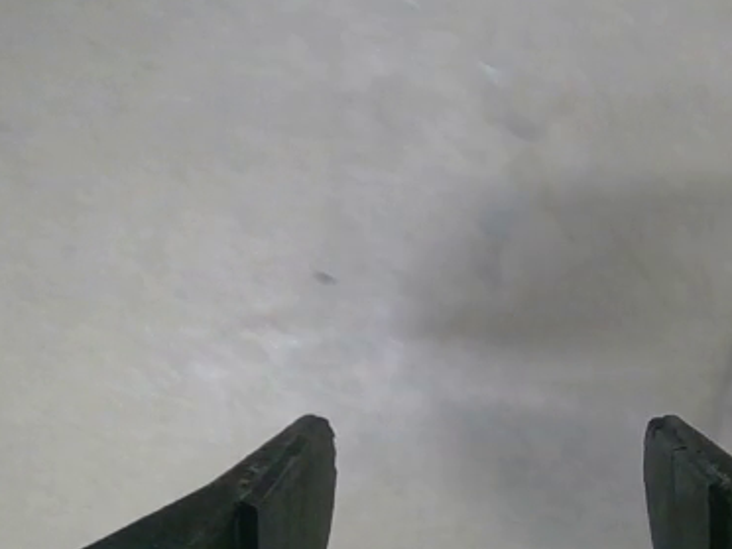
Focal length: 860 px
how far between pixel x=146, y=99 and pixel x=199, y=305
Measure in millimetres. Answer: 42
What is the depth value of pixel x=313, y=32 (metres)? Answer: 0.160
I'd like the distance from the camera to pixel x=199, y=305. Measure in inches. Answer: 7.4
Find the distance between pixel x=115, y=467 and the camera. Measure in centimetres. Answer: 20.9
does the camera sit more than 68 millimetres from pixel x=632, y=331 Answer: yep
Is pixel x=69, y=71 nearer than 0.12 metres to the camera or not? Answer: nope
